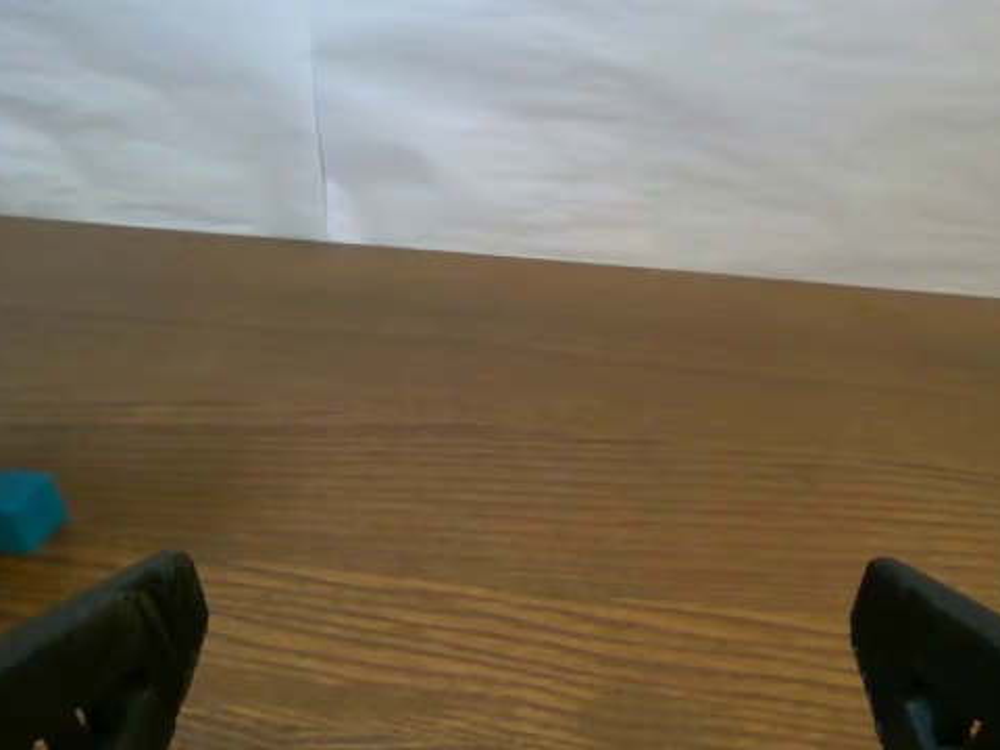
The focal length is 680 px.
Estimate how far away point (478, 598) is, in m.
0.304
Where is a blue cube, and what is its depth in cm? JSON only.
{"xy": [15, 511], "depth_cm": 30.5}
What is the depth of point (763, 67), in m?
0.531
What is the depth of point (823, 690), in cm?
27.3
